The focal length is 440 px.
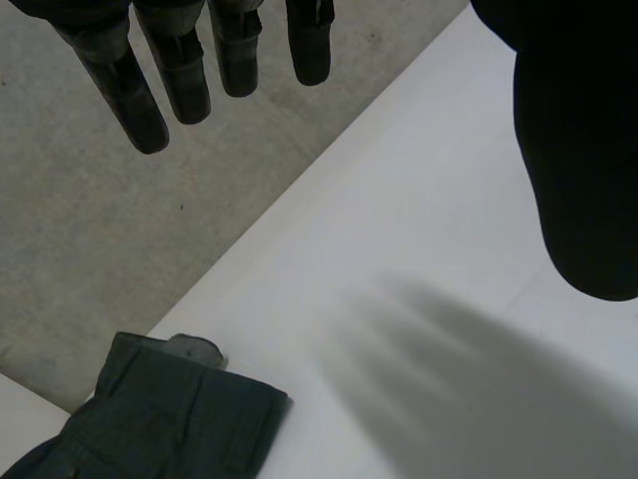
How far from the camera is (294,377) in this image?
1.065 feet

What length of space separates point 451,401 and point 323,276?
0.677ft

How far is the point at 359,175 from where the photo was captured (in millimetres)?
531

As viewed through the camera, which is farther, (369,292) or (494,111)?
(494,111)

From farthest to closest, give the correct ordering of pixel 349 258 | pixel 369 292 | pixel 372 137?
1. pixel 372 137
2. pixel 349 258
3. pixel 369 292

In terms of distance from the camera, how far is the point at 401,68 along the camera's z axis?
2.527 ft

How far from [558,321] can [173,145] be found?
1.982 ft

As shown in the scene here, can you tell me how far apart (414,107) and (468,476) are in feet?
1.570

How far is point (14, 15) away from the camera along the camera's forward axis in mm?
584

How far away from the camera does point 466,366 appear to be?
0.737ft

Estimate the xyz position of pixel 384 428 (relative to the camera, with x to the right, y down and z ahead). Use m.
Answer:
(0.035, 0.101, 0.233)

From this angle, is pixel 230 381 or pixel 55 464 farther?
pixel 55 464

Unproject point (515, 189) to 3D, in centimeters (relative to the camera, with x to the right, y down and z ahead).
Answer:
(13.4, -3.4, 30.1)

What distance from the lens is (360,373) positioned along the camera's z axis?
10.90 inches

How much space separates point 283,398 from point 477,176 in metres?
0.221

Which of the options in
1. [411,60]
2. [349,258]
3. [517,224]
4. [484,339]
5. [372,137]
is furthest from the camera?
[411,60]

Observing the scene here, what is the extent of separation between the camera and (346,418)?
0.258 metres

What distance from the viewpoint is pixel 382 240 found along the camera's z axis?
379 millimetres

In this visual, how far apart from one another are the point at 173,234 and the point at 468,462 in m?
0.601

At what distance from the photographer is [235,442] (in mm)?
273

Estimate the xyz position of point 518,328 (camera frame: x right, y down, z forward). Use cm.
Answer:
(10.0, 4.4, 21.9)

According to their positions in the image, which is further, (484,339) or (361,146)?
(361,146)

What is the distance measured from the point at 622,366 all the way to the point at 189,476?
0.252m
